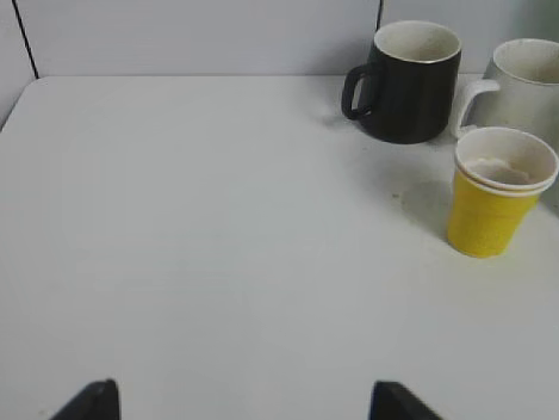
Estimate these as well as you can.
How long is it, the cup at (505, 166) (meters)?
Approximately 0.096 metres.
